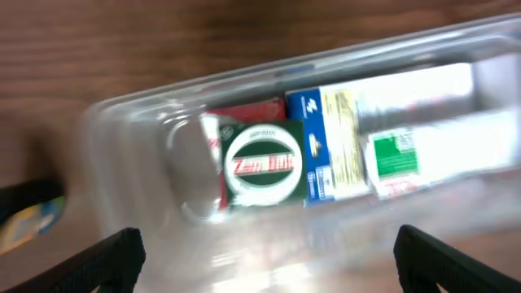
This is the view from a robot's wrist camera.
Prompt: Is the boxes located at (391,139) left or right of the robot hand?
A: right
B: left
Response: A

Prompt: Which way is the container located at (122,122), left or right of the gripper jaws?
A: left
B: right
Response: A

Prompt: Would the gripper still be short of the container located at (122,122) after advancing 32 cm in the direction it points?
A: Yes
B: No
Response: B

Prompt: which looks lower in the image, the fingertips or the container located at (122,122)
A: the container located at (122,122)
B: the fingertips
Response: B

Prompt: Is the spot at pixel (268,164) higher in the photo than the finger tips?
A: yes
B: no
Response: A

